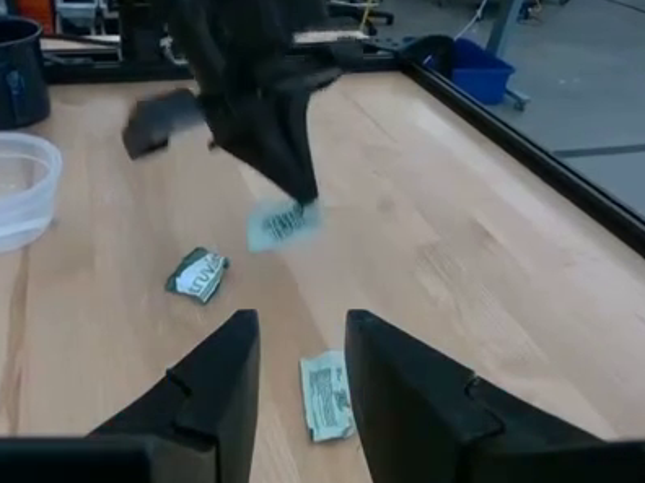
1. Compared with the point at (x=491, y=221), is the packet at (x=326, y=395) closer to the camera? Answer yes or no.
yes
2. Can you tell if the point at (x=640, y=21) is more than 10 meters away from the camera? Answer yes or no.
no
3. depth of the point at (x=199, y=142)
about 0.535 meters
